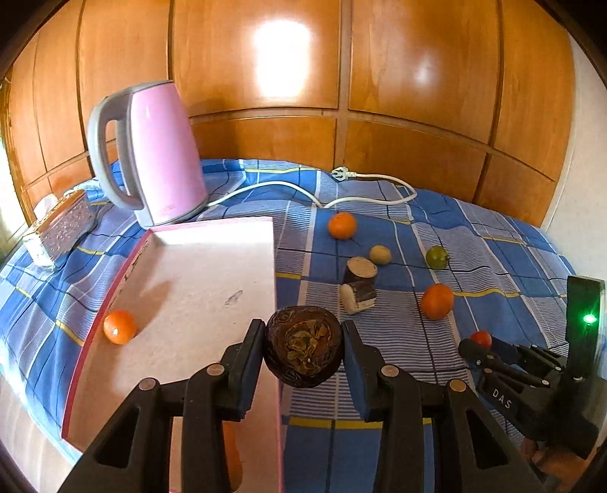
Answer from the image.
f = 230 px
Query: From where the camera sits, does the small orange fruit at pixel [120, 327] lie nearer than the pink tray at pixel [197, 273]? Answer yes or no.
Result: Yes.
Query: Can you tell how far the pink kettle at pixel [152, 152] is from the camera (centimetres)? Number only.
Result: 25.9
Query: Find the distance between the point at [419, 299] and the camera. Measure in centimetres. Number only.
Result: 24.6
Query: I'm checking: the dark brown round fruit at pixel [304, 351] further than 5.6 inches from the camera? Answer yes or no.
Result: No.
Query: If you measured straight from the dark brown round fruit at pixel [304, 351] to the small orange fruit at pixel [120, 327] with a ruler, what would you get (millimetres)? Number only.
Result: 187
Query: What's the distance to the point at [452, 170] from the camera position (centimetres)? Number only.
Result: 44.7
